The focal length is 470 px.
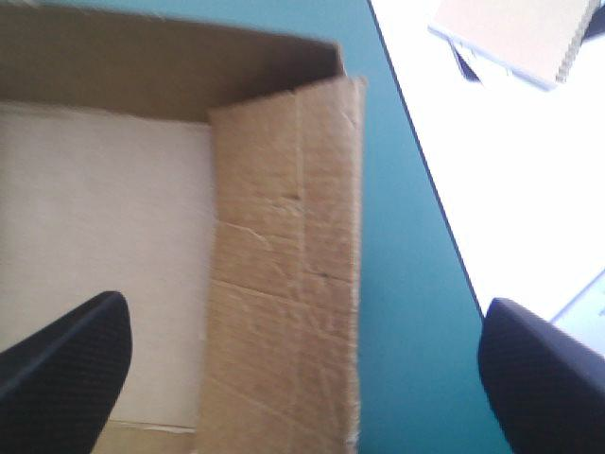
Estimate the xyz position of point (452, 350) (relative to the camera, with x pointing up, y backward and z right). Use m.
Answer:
(-0.087, -0.281, 0.090)

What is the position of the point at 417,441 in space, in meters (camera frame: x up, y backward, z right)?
(-0.139, -0.276, 0.068)

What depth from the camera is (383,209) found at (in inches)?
11.27

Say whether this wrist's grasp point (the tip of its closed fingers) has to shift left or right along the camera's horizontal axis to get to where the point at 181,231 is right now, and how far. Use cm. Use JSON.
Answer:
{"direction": "left", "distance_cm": 7.2}

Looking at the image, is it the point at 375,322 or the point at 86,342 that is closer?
the point at 86,342

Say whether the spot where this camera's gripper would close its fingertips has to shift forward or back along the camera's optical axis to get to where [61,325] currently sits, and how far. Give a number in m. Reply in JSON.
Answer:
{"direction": "back", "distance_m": 0.025}

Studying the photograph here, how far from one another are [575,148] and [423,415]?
187 mm

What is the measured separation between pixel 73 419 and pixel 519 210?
26.7 centimetres

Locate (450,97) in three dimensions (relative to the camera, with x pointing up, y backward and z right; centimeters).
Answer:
(6.7, -29.2, 9.3)

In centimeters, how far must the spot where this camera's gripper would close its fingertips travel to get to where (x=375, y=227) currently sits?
17.0

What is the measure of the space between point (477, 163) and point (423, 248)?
0.063 metres

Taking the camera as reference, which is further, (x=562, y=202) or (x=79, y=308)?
(x=562, y=202)

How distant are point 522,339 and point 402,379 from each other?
0.193 metres

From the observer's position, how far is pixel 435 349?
11.04 inches

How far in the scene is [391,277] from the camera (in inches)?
11.16

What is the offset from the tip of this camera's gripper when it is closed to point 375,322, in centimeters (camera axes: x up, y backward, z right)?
(-3.8, -15.9, 4.3)

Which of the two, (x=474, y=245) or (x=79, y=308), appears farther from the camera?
(x=474, y=245)

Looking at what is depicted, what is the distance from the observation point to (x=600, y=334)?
0.283 m

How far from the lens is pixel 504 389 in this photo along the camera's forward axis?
0.358 ft

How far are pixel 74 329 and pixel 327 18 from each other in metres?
0.251

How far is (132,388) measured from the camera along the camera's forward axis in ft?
0.888

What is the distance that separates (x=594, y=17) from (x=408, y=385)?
0.840 feet

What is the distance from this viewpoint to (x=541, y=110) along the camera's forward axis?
29.2 centimetres

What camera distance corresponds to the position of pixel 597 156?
29.0 cm

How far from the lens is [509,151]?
0.953ft
